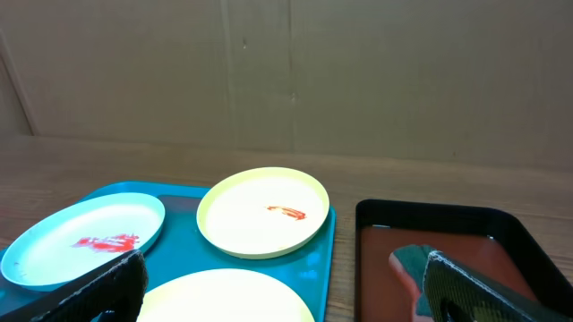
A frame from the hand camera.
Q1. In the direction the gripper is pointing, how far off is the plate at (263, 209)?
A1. 0.291m

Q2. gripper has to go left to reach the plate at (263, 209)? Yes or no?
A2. yes

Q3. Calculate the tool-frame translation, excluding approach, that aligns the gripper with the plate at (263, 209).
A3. left by 0.032m, down by 0.176m

